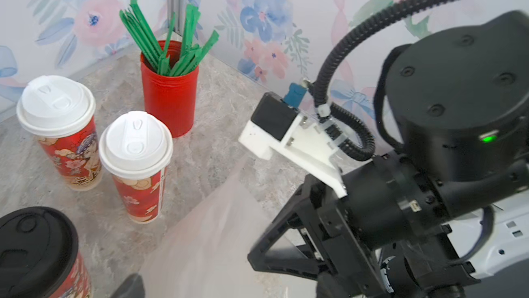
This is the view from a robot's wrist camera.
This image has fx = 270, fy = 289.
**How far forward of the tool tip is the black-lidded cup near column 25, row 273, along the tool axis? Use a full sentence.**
Moving straight along its axis, the tool tip reaches the level of the black-lidded cup near column 25, row 273 after 3.7 inches.

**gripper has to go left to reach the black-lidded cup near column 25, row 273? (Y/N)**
Y.

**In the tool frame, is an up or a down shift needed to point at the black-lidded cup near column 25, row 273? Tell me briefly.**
It's down in the gripper's frame.

